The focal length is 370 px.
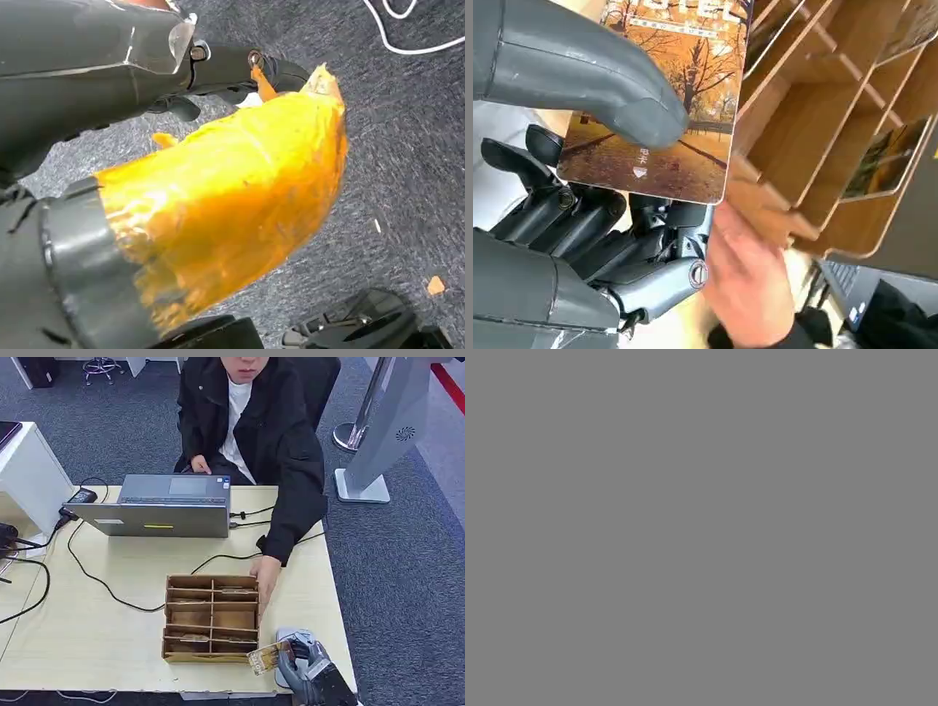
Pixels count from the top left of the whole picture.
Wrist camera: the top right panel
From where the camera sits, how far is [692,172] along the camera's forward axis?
12.4cm

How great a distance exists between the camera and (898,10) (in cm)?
26.5

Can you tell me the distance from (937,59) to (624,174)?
272mm

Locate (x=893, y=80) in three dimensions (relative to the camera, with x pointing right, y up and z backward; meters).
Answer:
(0.129, 0.065, -0.269)

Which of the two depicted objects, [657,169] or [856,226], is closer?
[657,169]

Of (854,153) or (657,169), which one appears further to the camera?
(854,153)

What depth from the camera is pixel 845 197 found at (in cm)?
25.1

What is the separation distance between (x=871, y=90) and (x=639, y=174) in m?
0.21

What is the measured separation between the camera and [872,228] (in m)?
0.24

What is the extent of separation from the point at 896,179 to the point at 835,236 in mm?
56

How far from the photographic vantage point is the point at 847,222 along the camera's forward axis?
25.8 centimetres

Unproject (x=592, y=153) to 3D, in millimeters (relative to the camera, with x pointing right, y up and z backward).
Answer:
(-38, 7, -122)

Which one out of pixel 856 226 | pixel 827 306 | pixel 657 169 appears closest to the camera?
pixel 657 169

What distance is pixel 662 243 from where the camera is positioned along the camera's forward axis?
0.13 meters

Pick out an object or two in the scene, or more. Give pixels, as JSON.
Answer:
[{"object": "hotel card", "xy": [707, 79]}]

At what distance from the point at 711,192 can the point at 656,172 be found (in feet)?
0.06

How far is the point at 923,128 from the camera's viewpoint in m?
0.25

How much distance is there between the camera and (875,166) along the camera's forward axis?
0.25 meters
